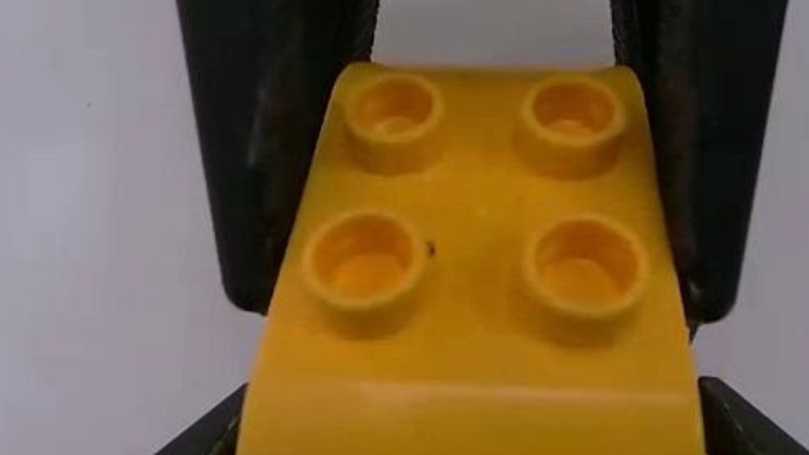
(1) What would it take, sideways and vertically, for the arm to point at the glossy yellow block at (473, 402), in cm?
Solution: Move the gripper 0 cm right and 3 cm up.
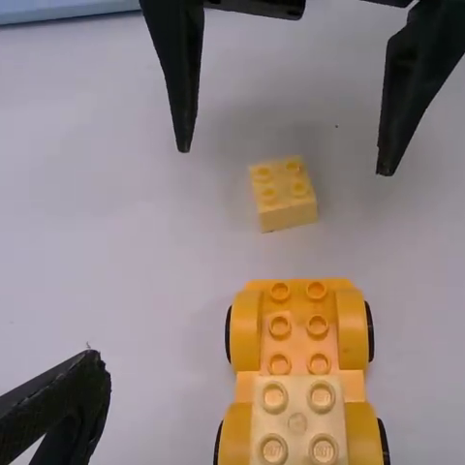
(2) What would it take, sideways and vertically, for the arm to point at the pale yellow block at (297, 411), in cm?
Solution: Move the gripper 0 cm right and 4 cm down.
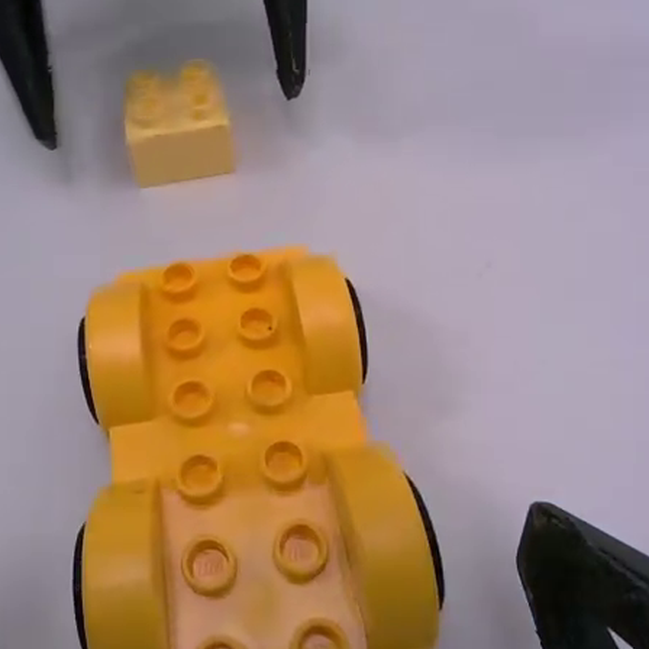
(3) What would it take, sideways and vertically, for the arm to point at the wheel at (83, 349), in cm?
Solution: Move the gripper 4 cm left and 1 cm up.
